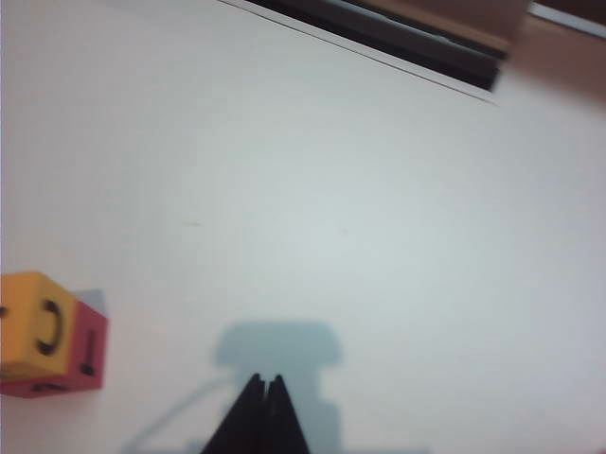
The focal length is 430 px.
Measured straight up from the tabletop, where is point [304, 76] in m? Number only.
0.000
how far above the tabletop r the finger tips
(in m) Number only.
0.227
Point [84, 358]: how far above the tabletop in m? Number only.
0.037
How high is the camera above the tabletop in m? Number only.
0.330
